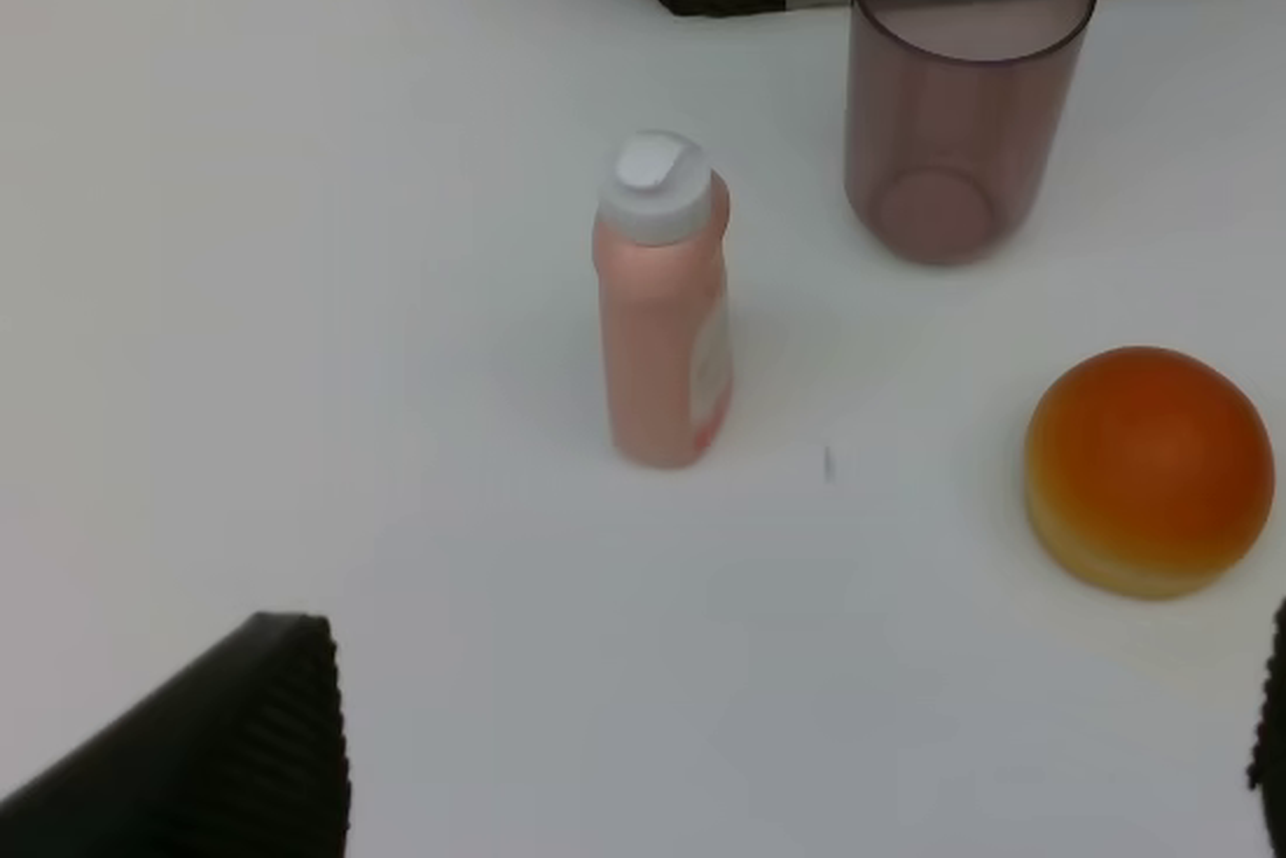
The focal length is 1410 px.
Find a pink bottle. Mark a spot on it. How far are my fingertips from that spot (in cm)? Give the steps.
Where the fingertips would meet: at (799, 652), depth ≈ 12.4 cm
Pink bottle: at (662, 309), depth ≈ 35.2 cm
Ahead = object depth - fingertip depth = 35.2 - 12.4 = 22.8 cm
Right of the fingertips ≈ -2.8 cm
Down from the fingertips ≈ -2.9 cm
Straight-line distance = √(ahead² + right² + down²) = √(22.8² + (-2.8)² + (-2.9)²) = 23.2 cm
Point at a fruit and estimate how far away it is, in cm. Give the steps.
Position in the image: (1151, 471)
Opposite edges: (1028, 433), (1268, 513)
Size in the image = √((1268 - 1028)² + (513 - 433)²) = 253 px
Real size ≈ 6.5 cm
Depth = focal length · real size / size in the image = 1410 · 6.5 / 253 = 36.2 cm
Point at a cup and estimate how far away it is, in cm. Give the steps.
Position in the image: (966, 85)
Opposite edges: (850, 52), (1060, 117)
Size in the image = √((1060 - 850)² + (117 - 52)²) = 220 px
Real size ≈ 6.4 cm
Depth = focal length · real size / size in the image = 1410 · 6.4 / 220 = 41.0 cm
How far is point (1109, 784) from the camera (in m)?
0.37
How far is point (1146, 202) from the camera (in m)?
0.48
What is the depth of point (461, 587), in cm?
39.4
